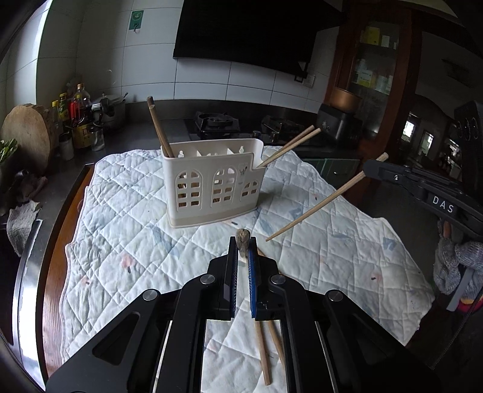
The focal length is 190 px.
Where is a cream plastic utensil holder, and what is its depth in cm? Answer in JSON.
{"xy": [213, 183], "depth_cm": 30.6}
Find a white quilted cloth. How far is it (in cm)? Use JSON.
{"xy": [124, 250], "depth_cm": 26.4}
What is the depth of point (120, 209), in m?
0.338
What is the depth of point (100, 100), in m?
0.574
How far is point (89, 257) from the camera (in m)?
0.224
